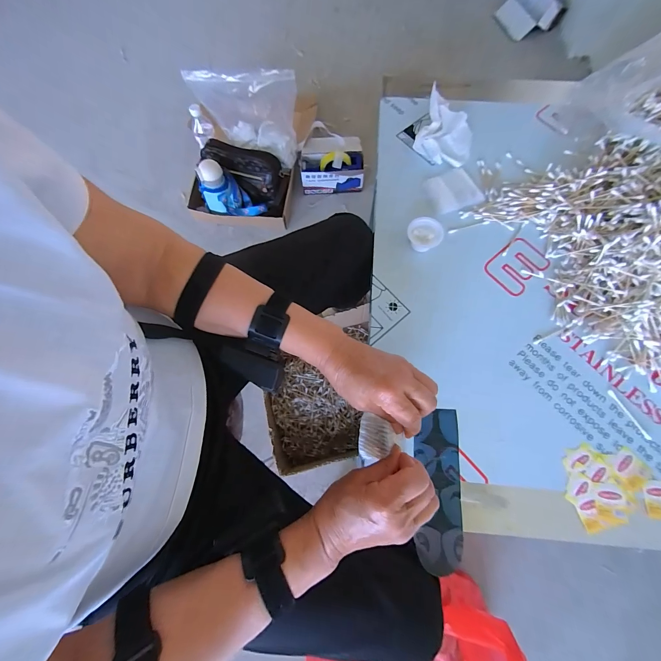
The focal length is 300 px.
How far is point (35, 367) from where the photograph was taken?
14.7 cm

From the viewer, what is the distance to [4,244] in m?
0.142

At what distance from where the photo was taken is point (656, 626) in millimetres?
701

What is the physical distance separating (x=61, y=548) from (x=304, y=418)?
63.1 centimetres

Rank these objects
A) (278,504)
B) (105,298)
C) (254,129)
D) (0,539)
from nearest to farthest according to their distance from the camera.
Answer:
(0,539) < (105,298) < (278,504) < (254,129)

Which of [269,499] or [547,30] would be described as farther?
[547,30]

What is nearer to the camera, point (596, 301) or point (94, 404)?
point (94, 404)

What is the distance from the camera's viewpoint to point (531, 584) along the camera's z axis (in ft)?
2.378

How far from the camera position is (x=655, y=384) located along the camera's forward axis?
0.416 meters

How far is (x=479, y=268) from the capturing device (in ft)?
1.562

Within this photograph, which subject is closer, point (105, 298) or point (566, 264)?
point (105, 298)

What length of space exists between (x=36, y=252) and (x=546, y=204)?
0.625m

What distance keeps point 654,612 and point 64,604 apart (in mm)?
1187

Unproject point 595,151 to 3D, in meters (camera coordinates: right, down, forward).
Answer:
(0.438, -0.297, 0.495)

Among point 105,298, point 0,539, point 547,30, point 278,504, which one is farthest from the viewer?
point 547,30

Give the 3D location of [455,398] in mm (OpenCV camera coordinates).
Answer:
(178, 97, 427)

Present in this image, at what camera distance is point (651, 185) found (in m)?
0.425

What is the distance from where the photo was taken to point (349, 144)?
3.304 feet

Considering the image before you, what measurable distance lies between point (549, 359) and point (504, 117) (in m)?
0.474

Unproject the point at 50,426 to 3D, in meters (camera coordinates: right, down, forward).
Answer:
(-0.142, 0.048, 0.152)

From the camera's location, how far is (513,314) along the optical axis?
1.493ft

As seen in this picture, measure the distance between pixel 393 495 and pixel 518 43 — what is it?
1.851 m

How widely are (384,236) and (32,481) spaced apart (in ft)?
1.673
